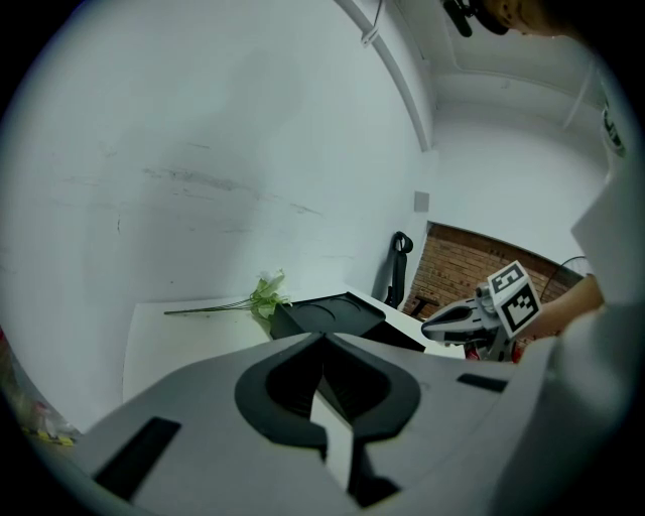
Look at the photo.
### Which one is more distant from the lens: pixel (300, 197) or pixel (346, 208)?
pixel (346, 208)

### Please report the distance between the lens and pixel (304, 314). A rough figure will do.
30 cm

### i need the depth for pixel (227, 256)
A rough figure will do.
36 cm

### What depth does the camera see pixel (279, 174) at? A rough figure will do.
39 cm

